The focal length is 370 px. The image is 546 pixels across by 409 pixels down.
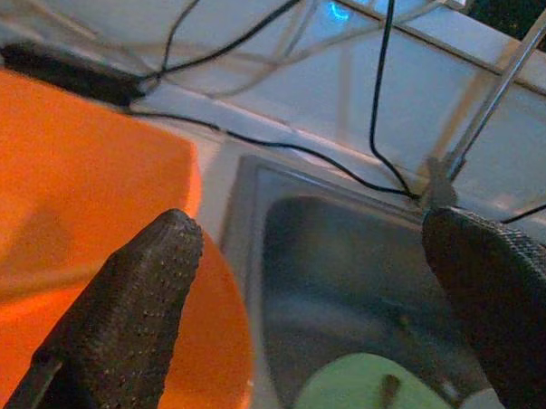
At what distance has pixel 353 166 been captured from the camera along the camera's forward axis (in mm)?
510

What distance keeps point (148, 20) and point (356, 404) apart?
485mm

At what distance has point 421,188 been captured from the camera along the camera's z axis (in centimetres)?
50.9

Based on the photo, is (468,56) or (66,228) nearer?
(66,228)

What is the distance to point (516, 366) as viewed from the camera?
0.067 m

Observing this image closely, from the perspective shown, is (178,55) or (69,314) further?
(178,55)

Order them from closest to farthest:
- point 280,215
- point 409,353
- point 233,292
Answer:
point 233,292 → point 280,215 → point 409,353

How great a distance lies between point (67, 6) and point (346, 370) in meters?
0.527

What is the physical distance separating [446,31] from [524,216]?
1.004 feet

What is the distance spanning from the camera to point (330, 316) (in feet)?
1.593

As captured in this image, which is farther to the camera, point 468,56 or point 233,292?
point 468,56

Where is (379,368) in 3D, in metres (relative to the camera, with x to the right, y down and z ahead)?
(0.131, 0.202, 0.449)

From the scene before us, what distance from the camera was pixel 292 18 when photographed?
41.4 centimetres

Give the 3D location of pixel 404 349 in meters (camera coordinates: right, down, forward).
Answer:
(0.178, 0.197, 0.495)

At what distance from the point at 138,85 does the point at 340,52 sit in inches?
9.58

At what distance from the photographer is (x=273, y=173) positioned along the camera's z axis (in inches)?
16.66

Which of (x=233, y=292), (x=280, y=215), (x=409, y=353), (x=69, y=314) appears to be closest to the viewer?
(x=69, y=314)

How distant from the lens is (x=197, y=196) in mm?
174

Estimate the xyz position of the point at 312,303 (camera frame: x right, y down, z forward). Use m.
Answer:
(0.052, 0.129, 0.478)

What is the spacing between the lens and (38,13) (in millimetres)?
420

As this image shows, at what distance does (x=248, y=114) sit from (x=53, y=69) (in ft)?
0.728

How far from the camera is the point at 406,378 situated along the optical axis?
0.451 meters

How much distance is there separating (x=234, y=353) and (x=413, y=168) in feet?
1.413
